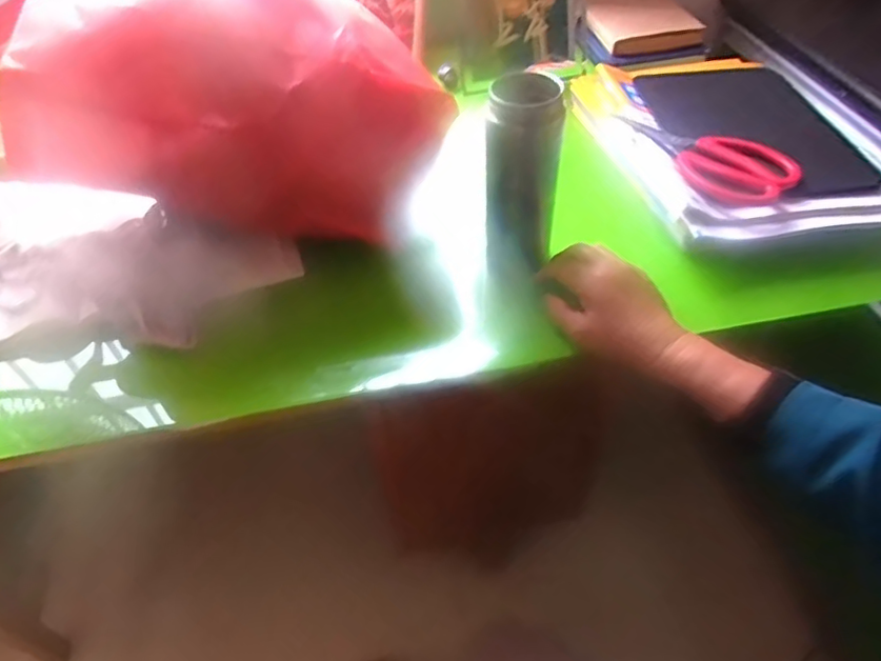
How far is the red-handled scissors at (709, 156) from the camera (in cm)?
61.3
